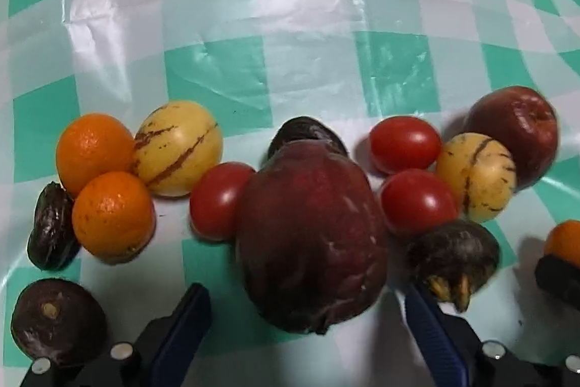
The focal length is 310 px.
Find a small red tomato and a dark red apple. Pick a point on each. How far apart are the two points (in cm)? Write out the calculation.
Small red tomato: at (215, 195), depth ≈ 11.6 cm
Dark red apple: at (513, 115), depth ≈ 13.3 cm
Offset across the image ≈ 15.0 cm
Depth offset = 13.3 − 11.6 = 1.7 cm
Distance = √(offset across the image² + depth offset²) = √(15.0² + 1.7²) = 15.1 cm
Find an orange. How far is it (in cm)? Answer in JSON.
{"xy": [95, 145], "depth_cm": 11.1}
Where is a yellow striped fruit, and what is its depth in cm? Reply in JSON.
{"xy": [179, 143], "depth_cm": 11.6}
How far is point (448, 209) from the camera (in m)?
0.118
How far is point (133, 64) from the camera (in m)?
0.135
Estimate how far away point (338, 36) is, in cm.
15.8
